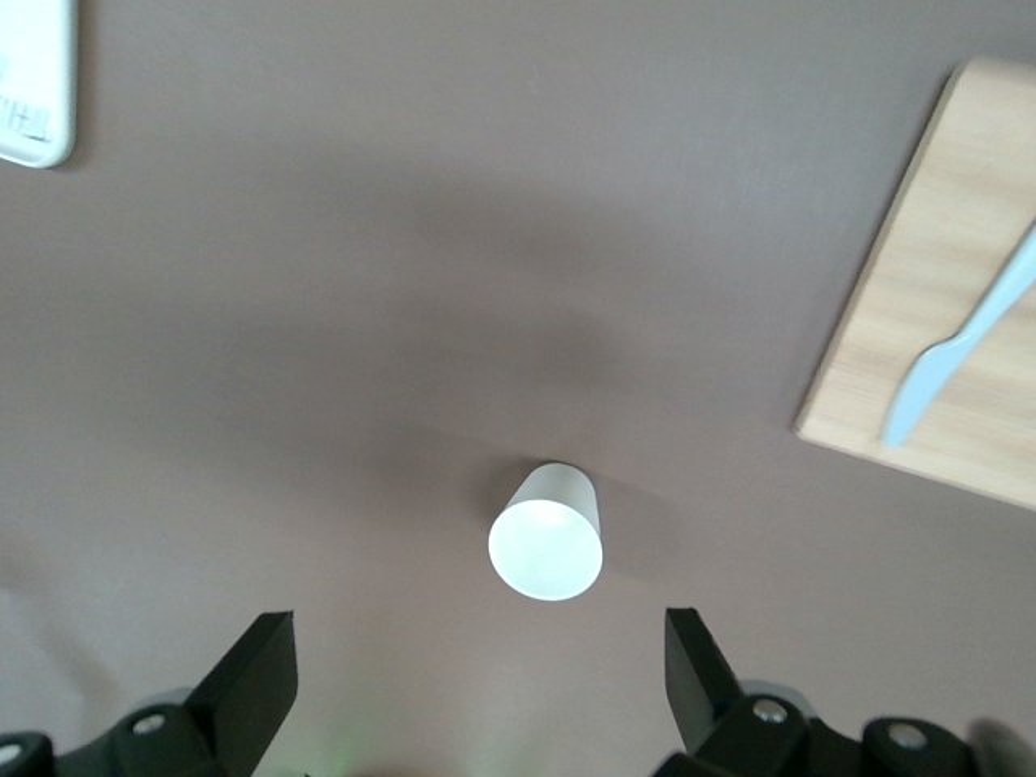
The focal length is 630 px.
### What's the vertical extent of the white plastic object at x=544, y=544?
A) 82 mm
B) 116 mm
A) 82 mm

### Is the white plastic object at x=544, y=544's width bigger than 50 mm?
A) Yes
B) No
A) Yes

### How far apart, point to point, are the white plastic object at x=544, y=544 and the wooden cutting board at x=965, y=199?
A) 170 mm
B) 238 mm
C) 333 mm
C) 333 mm

